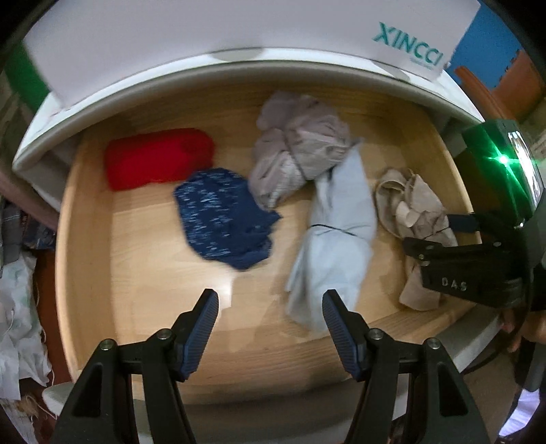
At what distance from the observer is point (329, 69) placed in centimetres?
9.9

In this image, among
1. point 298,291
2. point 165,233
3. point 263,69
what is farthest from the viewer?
point 165,233

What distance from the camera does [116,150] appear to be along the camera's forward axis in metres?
0.186

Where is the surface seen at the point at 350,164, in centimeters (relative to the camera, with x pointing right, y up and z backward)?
(7.4, 6.5, -17.8)

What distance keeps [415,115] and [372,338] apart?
296 millimetres

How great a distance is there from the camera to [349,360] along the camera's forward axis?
68mm

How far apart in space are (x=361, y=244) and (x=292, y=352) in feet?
0.402

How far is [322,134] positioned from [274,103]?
0.095 m

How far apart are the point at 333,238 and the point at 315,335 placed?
0.347ft

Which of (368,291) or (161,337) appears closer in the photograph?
(161,337)

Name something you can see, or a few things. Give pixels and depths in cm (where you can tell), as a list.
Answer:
- red roll (154, 157): 19.0 cm
- pale blue roll (338, 232): 17.1 cm
- open wooden drawer (85, 219)

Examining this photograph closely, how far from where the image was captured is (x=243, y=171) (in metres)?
0.241

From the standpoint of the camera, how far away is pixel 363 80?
0.360 ft

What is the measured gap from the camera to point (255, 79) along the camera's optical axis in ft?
0.343

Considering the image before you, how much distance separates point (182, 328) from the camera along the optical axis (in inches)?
3.08

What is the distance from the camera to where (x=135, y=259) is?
0.662ft

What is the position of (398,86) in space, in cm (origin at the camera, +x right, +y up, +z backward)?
(10.2, 11.9, -11.4)

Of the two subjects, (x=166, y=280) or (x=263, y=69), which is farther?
(x=166, y=280)
